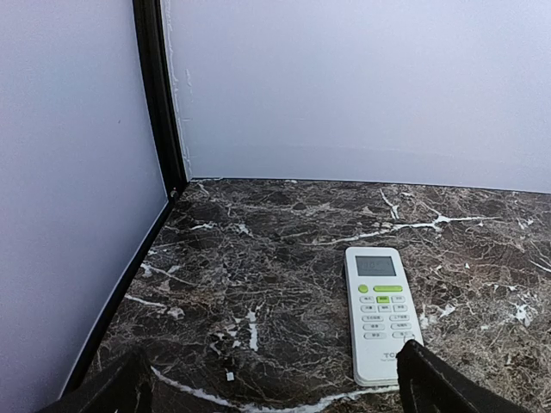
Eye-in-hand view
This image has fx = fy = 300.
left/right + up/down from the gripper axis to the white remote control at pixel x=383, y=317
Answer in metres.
Right 0.088 m and down 0.079 m.
